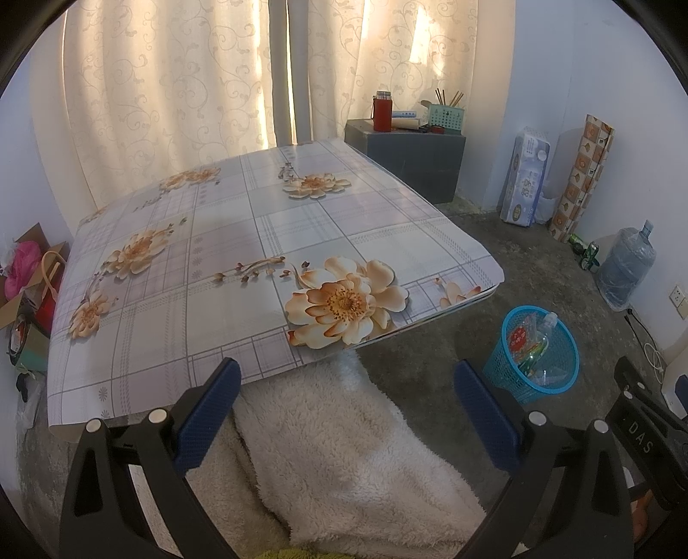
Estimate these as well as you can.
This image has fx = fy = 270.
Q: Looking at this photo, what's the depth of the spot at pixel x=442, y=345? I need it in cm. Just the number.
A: 72.6
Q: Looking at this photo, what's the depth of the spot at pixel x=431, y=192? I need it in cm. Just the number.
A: 123.7
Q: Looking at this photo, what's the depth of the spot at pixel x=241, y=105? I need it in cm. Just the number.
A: 86.7
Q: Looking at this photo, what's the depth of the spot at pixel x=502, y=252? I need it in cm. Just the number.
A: 103.6
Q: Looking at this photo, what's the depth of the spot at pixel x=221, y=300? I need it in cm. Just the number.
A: 24.7
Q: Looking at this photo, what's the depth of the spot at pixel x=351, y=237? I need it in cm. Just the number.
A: 31.6
